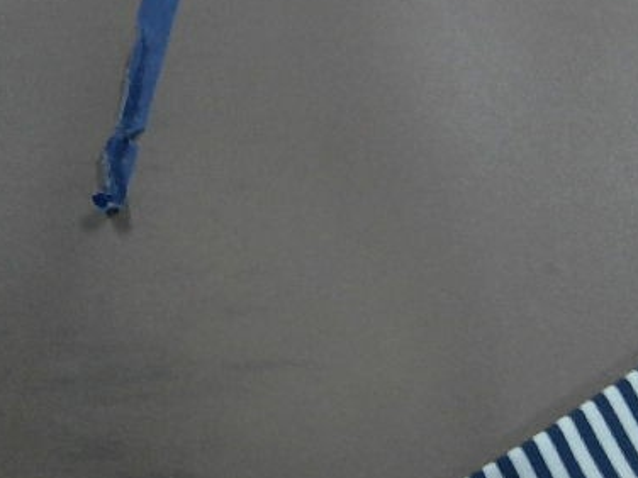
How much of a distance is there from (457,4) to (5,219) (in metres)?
0.130

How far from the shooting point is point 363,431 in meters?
0.167

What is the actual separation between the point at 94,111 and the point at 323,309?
0.078m

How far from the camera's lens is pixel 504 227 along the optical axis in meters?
0.187

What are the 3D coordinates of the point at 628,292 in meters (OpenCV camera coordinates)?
(0.071, 0.012, 0.181)

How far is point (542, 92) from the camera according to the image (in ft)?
0.668

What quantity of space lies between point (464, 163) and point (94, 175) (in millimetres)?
90

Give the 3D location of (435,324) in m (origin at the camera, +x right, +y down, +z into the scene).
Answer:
(0.026, 0.019, 0.177)

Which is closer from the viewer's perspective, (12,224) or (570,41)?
(12,224)

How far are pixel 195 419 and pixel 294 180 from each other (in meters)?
0.061

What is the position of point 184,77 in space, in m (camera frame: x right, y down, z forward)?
(-0.035, -0.042, 0.203)

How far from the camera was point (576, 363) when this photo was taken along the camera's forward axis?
0.572ft

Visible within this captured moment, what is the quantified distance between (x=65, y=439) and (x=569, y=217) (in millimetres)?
125

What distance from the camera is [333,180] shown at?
0.628 ft

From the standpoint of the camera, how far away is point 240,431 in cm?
16.6

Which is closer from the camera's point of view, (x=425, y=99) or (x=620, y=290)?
(x=620, y=290)

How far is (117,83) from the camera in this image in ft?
0.663

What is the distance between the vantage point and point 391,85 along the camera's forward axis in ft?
0.667

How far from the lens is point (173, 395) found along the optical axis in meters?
0.169
